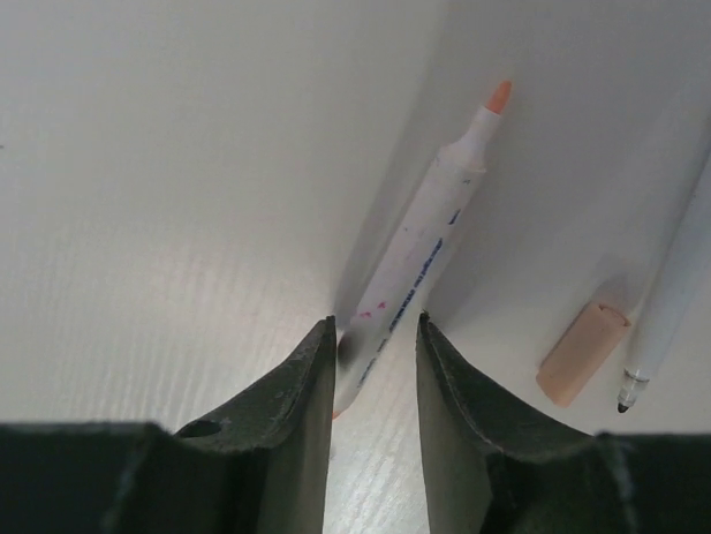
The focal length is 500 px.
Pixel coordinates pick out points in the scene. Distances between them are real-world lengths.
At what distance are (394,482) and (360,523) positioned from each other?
1.11 inches

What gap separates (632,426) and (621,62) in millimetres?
108

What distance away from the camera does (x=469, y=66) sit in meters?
0.116

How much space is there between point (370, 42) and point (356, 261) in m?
0.058

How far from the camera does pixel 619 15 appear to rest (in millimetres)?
106

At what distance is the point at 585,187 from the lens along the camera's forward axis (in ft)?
0.401

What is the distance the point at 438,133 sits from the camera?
124 millimetres

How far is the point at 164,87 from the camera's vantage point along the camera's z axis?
13.3cm

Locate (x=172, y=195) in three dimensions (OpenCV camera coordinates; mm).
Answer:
(-53, -21, 146)

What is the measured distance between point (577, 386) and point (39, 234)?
0.172m

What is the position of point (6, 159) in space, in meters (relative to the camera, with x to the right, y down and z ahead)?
(-0.103, -0.032, 0.152)

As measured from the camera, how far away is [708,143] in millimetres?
113

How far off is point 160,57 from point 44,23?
0.104 feet

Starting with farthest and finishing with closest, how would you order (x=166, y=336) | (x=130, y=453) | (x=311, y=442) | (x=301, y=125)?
(x=166, y=336)
(x=301, y=125)
(x=311, y=442)
(x=130, y=453)

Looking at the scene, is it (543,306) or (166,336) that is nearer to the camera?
(543,306)

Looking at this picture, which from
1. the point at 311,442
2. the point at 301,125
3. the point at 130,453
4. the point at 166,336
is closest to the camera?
the point at 130,453

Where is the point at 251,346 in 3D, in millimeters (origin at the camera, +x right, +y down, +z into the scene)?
(-34, 26, 164)

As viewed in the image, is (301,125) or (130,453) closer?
(130,453)

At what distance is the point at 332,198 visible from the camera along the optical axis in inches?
5.39

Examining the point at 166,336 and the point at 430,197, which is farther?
the point at 166,336

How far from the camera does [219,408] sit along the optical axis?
8.3cm

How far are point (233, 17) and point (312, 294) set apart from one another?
3.01 inches

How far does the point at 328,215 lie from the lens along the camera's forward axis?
0.139 meters
